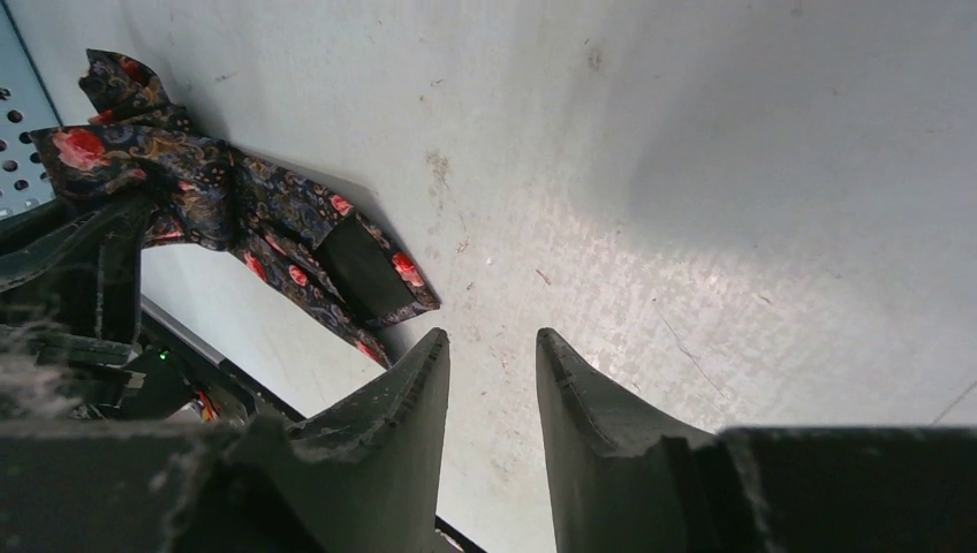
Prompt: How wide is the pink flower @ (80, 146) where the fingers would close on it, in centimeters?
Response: 1.9 cm

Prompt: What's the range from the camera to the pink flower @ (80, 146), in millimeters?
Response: 216 mm

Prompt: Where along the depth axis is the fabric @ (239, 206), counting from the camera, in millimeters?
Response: 264 mm

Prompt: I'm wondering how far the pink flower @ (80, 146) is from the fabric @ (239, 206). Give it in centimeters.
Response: 6.9 cm

